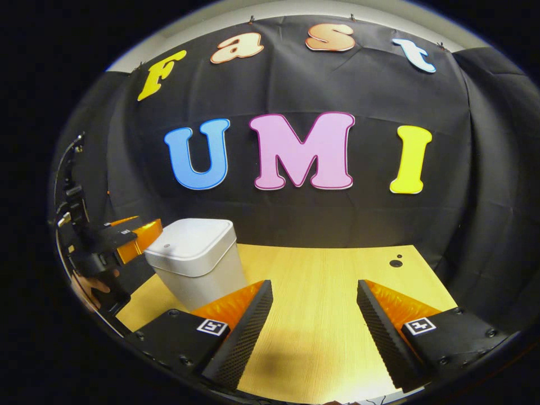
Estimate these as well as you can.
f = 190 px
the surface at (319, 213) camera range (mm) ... 662
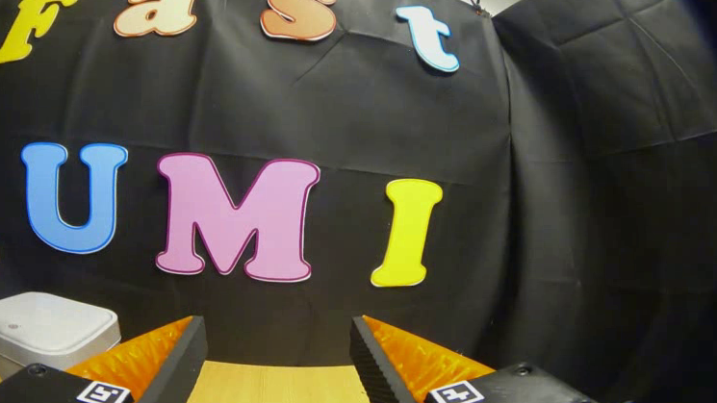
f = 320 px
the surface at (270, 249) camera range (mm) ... 650
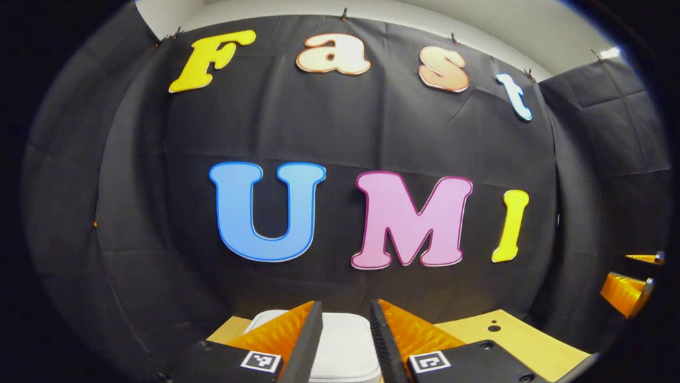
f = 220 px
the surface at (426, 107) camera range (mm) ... 592
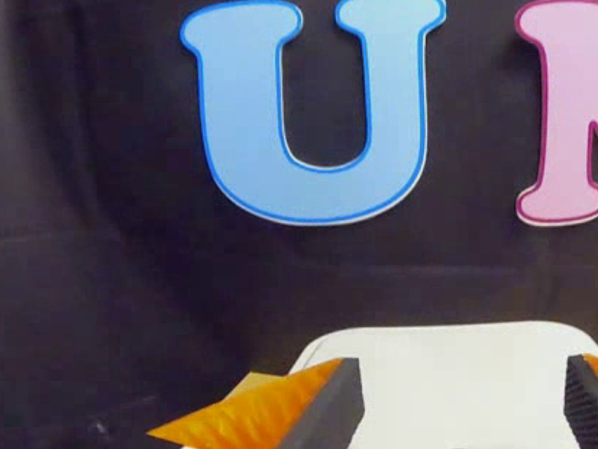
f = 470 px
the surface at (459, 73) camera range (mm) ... 485
